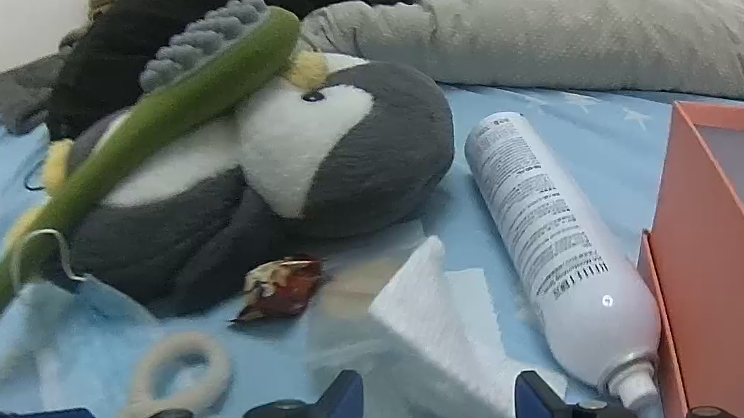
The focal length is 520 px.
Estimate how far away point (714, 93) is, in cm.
48.2
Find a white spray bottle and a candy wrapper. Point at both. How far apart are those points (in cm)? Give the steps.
White spray bottle: pixel (557, 245), depth ≈ 27.0 cm
Candy wrapper: pixel (283, 287), depth ≈ 29.3 cm
Difference in the image plane ≈ 15.4 cm
Depth difference = 29.3 − 27.0 = 2.3 cm
Distance = √(difference in the image plane² + depth difference²) = √(15.4² + 2.3²) = 15.6 cm
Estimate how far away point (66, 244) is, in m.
0.258
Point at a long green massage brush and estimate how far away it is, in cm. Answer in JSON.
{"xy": [100, 161], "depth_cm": 26.9}
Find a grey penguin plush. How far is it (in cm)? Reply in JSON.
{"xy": [304, 161], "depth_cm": 29.4}
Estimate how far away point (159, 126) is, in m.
0.280
